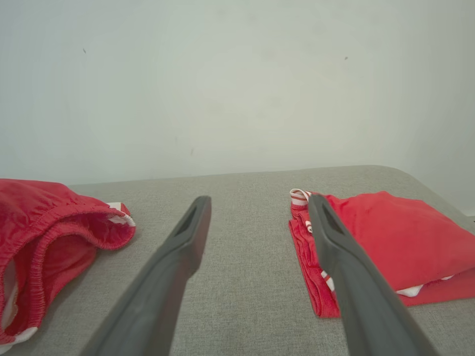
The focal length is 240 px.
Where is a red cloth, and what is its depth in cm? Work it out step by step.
Pixel: (28, 227)
Opposite edges: (42, 182), (42, 317)
Span in the image = 317 - 182 = 135 px
Actual span ≈ 13.5 cm
Depth = focal length · actual span / span in the image = 240 · 13.5 / 135 = 24.0 cm
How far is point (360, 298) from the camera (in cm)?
6.8
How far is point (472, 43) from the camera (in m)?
0.548
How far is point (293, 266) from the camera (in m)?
0.271
